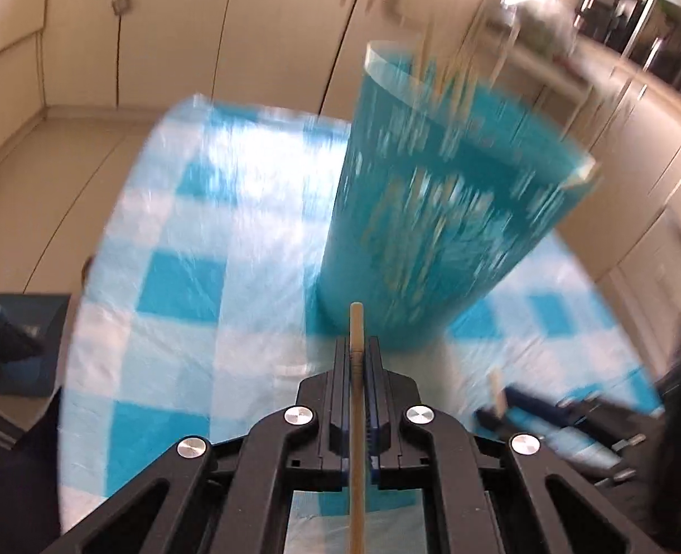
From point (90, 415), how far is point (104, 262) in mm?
108

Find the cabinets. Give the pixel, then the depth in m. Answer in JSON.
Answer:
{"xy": [174, 9], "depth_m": 0.705}

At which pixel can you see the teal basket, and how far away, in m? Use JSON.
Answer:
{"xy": [431, 210], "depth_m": 0.136}

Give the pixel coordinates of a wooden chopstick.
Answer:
(356, 434)

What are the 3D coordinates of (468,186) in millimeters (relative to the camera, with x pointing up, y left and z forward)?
(34, -48, 120)

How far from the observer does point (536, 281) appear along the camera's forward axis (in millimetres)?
327

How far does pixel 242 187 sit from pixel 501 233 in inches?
8.88

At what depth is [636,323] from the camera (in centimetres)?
61.6

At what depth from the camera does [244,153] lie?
315 mm

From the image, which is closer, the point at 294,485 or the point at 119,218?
the point at 294,485

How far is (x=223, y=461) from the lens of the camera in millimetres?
68

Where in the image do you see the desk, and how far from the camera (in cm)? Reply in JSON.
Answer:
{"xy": [174, 289], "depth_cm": 20.6}

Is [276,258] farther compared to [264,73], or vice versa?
[264,73]

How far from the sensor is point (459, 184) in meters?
0.121

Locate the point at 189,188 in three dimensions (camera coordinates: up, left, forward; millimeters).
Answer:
(74, 129, 265)

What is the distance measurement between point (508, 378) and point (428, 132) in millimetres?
204

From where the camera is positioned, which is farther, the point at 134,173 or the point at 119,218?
the point at 134,173

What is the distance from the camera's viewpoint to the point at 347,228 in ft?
0.588

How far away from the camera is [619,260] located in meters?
0.692

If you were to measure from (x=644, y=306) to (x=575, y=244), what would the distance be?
31.5cm

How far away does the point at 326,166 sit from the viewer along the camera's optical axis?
0.342 meters
